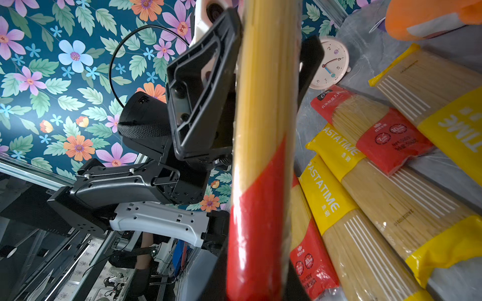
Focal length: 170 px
I'm about to grab the yellow PASTATIME pack @ [330, 201]. How wide is it? Reply in plain English.
7.2 cm or so.
What's the camera depth reading for the red-ended pack @ [374, 127]? Reply in plain English.
Roughly 29.0 cm from the viewpoint.
depth of the yellow PASTATIME pack @ [330, 201]
Reply in plain English.
30.4 cm.
